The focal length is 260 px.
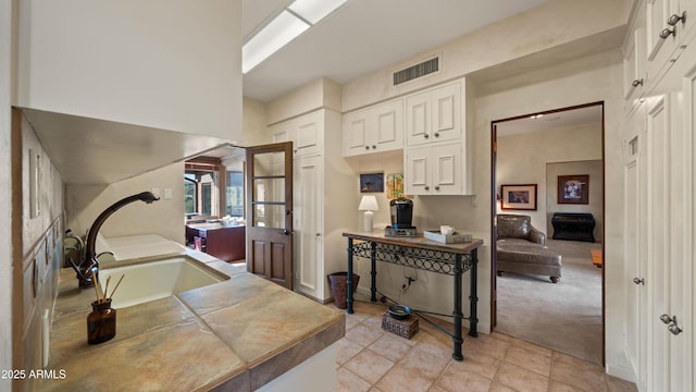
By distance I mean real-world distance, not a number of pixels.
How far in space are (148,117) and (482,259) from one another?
2756 millimetres

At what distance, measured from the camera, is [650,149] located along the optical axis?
1.20 m

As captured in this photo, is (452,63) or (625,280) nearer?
(625,280)

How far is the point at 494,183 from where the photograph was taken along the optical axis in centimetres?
254

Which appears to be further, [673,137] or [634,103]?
[634,103]

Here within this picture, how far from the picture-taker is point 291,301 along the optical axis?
3.10 ft

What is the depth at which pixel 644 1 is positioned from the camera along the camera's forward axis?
1354 mm

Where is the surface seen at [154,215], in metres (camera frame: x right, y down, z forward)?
(-2.07, 0.20, 2.81)

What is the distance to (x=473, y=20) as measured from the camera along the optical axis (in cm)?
211

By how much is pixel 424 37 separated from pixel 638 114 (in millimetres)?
1599

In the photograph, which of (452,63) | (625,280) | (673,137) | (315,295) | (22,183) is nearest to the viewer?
(22,183)

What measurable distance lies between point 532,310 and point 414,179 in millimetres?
2137

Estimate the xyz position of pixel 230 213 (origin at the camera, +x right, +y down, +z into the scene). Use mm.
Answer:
(-3109, 473, 6918)

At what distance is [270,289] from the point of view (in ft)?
3.50

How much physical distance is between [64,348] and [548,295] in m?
4.58

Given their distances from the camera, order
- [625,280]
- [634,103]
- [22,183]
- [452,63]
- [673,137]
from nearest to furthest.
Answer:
[22,183] < [673,137] < [634,103] < [625,280] < [452,63]

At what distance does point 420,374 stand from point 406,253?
106 centimetres

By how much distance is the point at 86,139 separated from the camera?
1.99 ft

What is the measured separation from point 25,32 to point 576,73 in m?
2.95

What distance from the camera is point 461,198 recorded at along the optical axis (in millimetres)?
2693

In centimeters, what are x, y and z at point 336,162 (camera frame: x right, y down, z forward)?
(-14, -42, 330)

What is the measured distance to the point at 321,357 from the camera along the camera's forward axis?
0.78 meters
